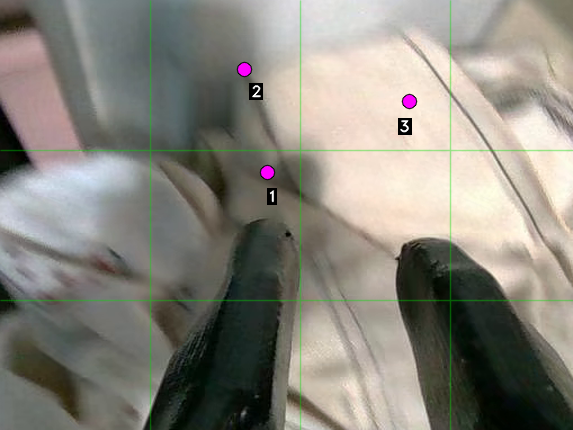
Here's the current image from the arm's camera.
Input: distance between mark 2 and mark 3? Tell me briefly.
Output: ~77 millimetres
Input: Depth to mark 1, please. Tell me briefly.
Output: Around 199 millimetres.
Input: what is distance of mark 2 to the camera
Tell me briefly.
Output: Approximately 204 millimetres.
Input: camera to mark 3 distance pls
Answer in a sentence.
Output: Mark 3 sits about 209 millimetres away.
